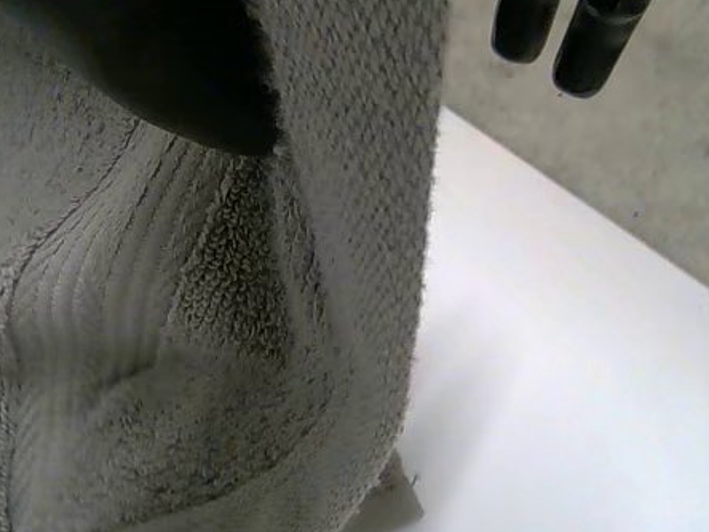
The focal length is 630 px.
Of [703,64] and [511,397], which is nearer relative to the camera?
[511,397]

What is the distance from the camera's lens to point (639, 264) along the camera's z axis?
0.58 m

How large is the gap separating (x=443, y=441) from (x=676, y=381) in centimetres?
22.2

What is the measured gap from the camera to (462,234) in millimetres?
479

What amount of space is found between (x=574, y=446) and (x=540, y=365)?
0.06 m

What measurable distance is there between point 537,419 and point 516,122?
15.02 inches

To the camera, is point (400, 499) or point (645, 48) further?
point (645, 48)

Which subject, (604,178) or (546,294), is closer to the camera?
(546,294)

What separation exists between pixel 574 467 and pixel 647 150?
37.6 centimetres

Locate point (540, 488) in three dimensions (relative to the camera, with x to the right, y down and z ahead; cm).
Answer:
(9.0, 10.8, 31.5)

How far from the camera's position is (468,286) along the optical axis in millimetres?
425

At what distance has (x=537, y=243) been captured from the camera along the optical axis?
1.705 ft

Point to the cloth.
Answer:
(133, 377)

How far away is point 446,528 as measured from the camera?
0.28 meters

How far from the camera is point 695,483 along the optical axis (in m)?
0.37

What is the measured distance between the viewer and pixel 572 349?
16.63 inches

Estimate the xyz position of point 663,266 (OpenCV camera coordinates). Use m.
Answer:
(0.289, -0.001, 0.598)

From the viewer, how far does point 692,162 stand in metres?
0.58
